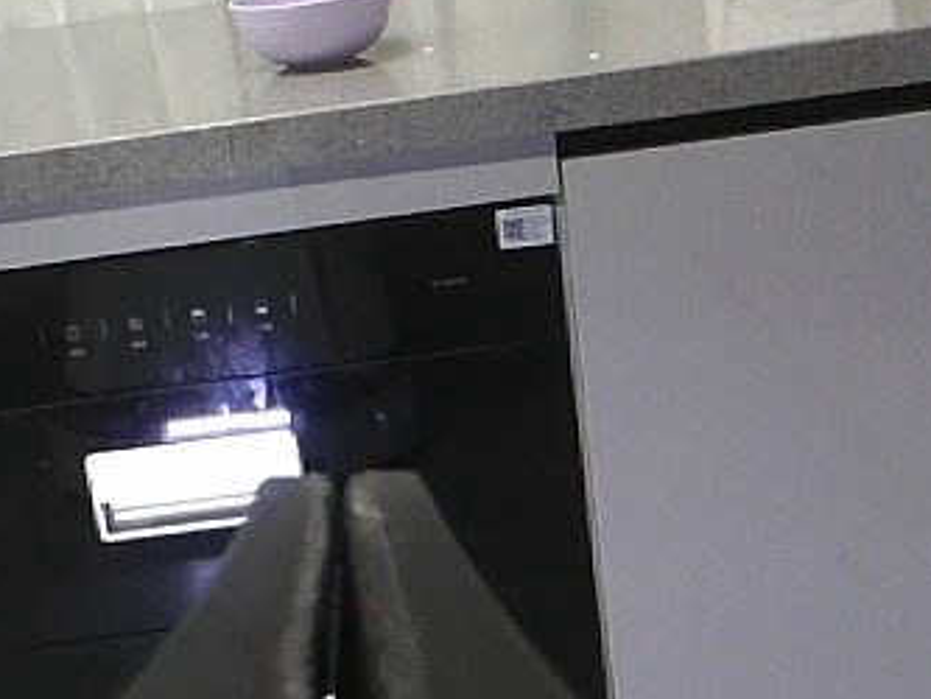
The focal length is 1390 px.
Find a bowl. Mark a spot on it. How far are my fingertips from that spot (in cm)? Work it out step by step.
Where the fingertips would meet: pixel (343, 578), depth ≈ 12.0 cm
Bowl: pixel (308, 23), depth ≈ 105.2 cm
Ahead = object depth - fingertip depth = 105.2 - 12.0 = 93.2 cm
Right of the fingertips ≈ -2.6 cm
Down from the fingertips ≈ -18.6 cm
Total distance = √(ahead² + right² + down²) = √(93.2² + (-2.6)² + (-18.6)²) = 95.1 cm
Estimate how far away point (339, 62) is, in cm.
109.2
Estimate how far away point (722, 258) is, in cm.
99.8
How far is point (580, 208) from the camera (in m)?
0.988
